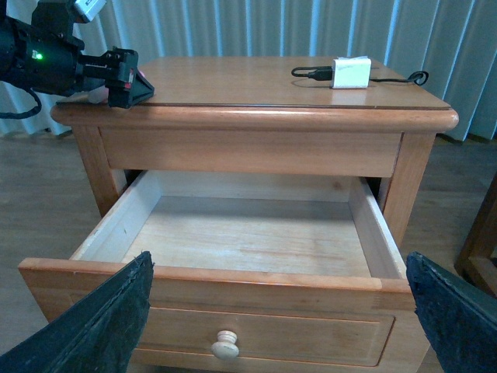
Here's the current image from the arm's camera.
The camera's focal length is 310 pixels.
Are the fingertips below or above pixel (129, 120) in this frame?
below
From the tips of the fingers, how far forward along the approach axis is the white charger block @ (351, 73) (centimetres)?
~35.7 centimetres
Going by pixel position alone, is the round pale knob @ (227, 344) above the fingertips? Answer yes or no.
no
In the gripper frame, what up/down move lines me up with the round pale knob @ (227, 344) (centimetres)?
18.6 centimetres down
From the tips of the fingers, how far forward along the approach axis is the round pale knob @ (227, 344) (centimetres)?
~9.2 centimetres
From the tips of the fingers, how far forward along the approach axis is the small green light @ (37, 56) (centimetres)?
~22.7 centimetres
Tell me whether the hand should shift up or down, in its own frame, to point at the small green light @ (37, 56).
up
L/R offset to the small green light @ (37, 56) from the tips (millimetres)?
202 millimetres to the left
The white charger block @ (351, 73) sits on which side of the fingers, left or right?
right
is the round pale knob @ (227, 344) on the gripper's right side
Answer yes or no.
no
